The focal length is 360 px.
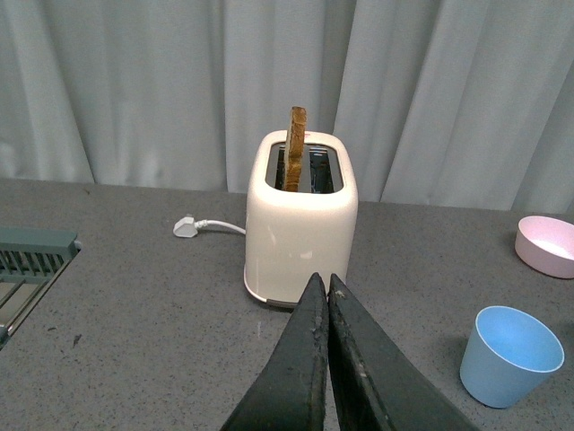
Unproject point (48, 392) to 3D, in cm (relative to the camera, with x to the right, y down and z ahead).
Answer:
(-24.2, 17.5, 36.1)

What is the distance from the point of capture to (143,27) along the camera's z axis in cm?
57.9

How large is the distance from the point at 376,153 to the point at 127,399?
1.819 ft

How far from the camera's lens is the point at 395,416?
5.6 cm

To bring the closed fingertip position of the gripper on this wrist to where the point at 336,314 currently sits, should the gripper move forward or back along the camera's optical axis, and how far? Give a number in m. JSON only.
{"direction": "back", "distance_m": 0.020}

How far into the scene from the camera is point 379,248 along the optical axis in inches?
23.55

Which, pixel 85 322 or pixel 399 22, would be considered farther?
pixel 399 22

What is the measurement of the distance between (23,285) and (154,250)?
0.211 meters

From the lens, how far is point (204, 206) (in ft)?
2.231

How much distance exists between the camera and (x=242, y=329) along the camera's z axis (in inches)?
17.37

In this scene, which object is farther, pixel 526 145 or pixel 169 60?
pixel 526 145

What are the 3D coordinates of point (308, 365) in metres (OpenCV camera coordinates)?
(0.004, 0.027, 0.066)

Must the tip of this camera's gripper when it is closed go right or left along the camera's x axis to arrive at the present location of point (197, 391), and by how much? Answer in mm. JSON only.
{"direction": "left", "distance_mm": 103}

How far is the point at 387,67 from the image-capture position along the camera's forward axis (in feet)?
1.959

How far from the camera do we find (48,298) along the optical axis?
468 mm

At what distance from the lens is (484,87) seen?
598 millimetres

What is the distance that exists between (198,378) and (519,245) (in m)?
0.541

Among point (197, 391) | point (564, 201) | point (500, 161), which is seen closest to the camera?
point (197, 391)

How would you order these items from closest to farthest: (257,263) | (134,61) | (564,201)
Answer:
(257,263) → (134,61) → (564,201)

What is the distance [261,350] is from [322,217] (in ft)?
0.561

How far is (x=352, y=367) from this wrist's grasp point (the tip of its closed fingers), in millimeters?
34

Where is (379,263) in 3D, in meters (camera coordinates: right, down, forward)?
(0.147, 0.067, 0.564)

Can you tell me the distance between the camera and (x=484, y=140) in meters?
0.644

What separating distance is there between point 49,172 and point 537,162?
96.4cm

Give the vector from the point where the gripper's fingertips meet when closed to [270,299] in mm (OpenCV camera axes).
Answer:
(-31, 81, 353)

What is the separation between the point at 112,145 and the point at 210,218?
0.258 metres

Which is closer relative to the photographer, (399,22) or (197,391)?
(197,391)
